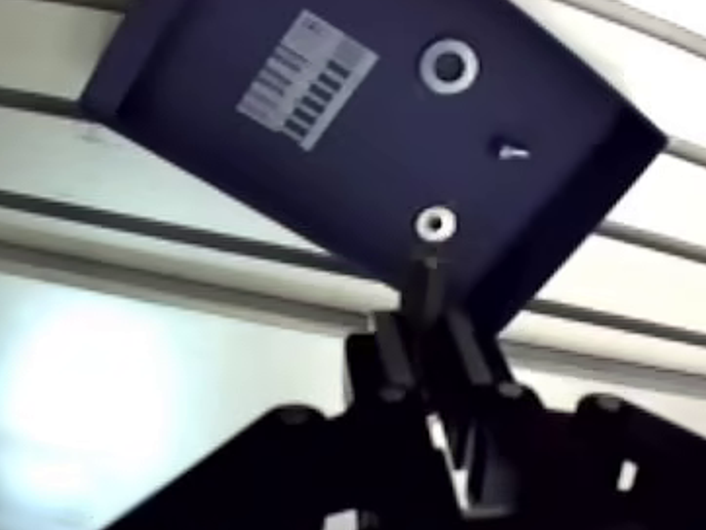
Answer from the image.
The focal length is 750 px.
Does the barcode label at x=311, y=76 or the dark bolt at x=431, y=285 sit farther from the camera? barcode label
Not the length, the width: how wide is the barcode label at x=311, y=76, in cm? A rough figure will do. 4
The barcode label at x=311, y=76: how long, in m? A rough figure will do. 0.05
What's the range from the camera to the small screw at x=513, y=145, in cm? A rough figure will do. 31
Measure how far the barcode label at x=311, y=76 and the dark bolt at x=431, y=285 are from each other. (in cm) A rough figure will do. 15
